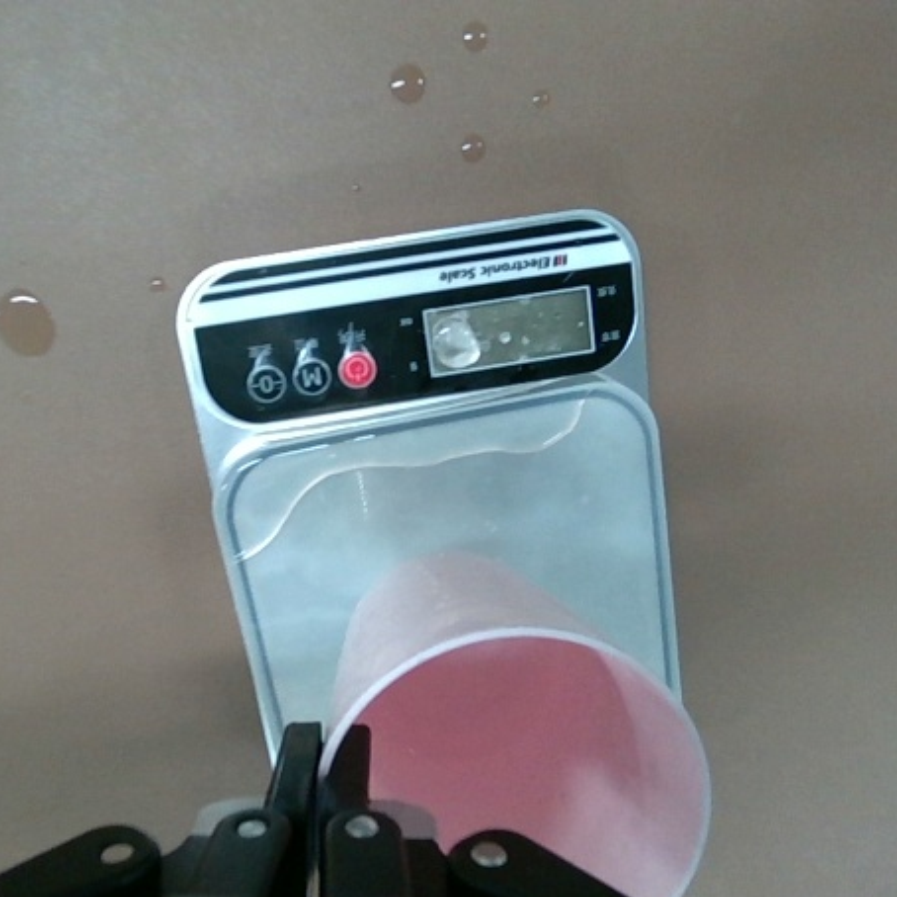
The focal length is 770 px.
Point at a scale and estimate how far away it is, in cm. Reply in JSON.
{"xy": [413, 396], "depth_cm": 24.7}
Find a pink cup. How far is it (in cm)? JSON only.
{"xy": [514, 722], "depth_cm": 23.0}
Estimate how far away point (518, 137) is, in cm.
25.1
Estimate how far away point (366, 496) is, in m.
0.243
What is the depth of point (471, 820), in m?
0.203
